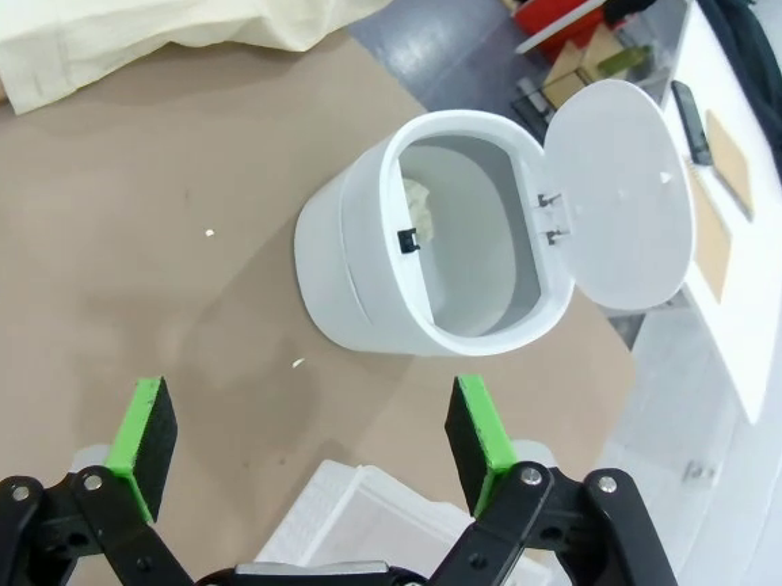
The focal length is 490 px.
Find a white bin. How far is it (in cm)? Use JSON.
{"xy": [449, 240], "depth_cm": 36.8}
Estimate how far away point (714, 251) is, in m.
0.64
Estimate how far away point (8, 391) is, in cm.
25.4
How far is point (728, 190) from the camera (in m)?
0.70
